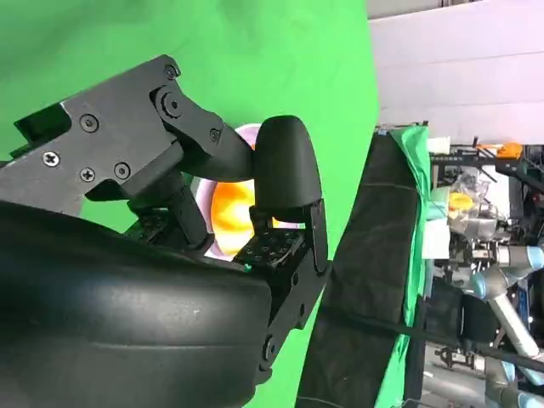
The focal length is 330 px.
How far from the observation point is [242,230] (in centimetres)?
33.5

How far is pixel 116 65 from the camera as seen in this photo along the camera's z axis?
231 millimetres

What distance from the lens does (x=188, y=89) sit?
0.295 m

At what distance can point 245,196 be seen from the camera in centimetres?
32.8

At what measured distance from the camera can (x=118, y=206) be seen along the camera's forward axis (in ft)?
0.810

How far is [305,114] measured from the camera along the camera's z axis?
1.649 ft

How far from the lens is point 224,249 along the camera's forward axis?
0.328 meters

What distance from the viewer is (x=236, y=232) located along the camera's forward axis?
0.332 meters

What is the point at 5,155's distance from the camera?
0.602 ft
